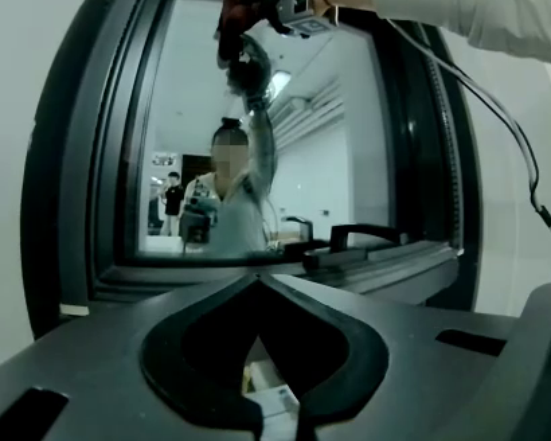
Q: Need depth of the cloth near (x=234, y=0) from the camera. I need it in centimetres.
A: From the viewpoint of this photo, the cloth near (x=234, y=0) is 21.2 centimetres away.
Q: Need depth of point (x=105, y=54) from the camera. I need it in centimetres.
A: From the viewpoint of this photo, point (x=105, y=54) is 12.5 centimetres away.
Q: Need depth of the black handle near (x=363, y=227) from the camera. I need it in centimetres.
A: From the viewpoint of this photo, the black handle near (x=363, y=227) is 27.4 centimetres away.
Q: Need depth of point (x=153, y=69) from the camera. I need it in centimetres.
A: From the viewpoint of this photo, point (x=153, y=69) is 27.9 centimetres away.
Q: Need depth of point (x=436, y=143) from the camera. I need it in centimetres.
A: From the viewpoint of this photo, point (x=436, y=143) is 42.3 centimetres away.
